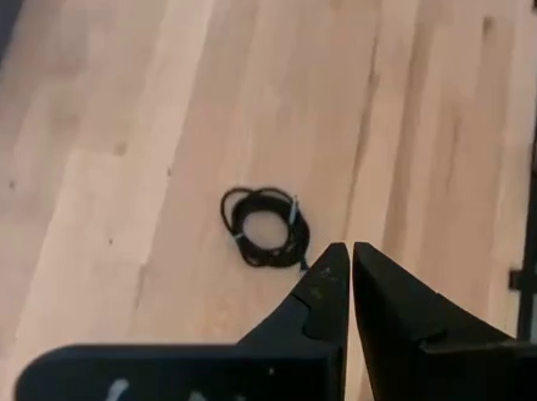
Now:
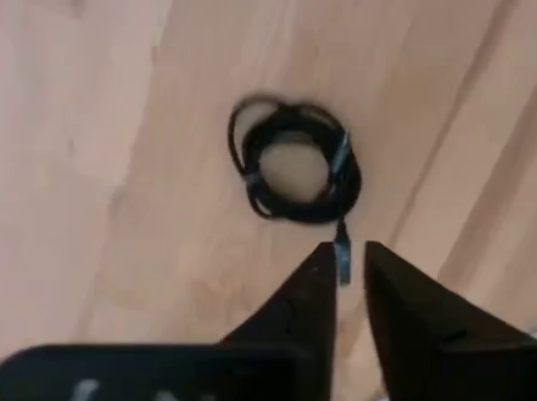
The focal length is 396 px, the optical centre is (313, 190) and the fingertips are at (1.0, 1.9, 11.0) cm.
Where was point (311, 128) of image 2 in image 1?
[271, 202]
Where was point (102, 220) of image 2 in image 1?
[132, 290]
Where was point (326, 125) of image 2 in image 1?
[281, 198]
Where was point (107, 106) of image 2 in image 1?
[137, 208]
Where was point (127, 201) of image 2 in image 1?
[149, 273]
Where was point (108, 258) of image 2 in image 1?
[135, 321]
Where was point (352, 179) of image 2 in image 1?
[303, 229]
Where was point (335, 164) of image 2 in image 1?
[291, 218]
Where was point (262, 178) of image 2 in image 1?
[246, 236]
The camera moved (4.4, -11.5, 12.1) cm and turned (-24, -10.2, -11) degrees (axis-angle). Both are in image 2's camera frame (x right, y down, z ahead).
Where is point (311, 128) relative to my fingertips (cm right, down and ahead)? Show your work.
In image 1: (271, 202)
Lens distortion: small
With the camera's turn undone = (271, 202) rotated by (24, 10.2, 11) degrees = (357, 27)
Shift in y = 27 − 128 = -101 px
Pixels from centre = 27 − 190 = -163 px
Depth = (focal length × move down − pixels from centre × move ahead) ÷ shift = (396 × (-11.5) − (-163) × 12.1) ÷ (-101) = (-4554 − (-1972.3)) ÷ (-101) = -2581.7 ÷ (-101) = 25.6 cm
Right of the camera = (x − centre x) × depth ÷ focal length = (311 − 313) × 25.6 ÷ 396 = -0.1 cm
Down from the camera = (y − centre y) × depth ÷ focal length = (128 − 190) × 25.6 ÷ 396 = -4.0 cm
Offset = (right, down, depth) − fingertips = (-0.1, -4.0, 25.6) − (1.0, 1.9, 11.0) = (-1.1, -5.9, 14.6) cm
Would closing now pinch that exact spot? no
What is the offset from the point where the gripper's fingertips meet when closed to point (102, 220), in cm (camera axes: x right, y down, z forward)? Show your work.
In image 1: (132, 290)
Lens distortion: small
With the camera's turn undone = (132, 290) rotated by (24, 10.2, 11) degrees = (213, 93)
Shift in y = 93 − 220 = -127 px
Pixels from centre = 93 − 190 = -97 px
Depth = (focal length × move down − pixels from centre × move ahead) ÷ shift = (396 × (-11.5) − (-97) × 12.1) ÷ (-127) = (-4554 − (-1173.7)) ÷ (-127) = -3380.3 ÷ (-127) = 26.6 cm
Right of the camera = (x − centre x) × depth ÷ focal length = (102 − 313) × 26.6 ÷ 396 = -14.2 cm
Down from the camera = (y − centre y) × depth ÷ focal length = (220 − 190) × 26.6 ÷ 396 = 2.0 cm
Offset = (right, down, depth) − fingertips = (-14.2, 2.0, 26.6) − (1.0, 1.9, 11.0) = (-15.2, 0.1, 15.6) cm
Would closing now pinch that exact spot? no
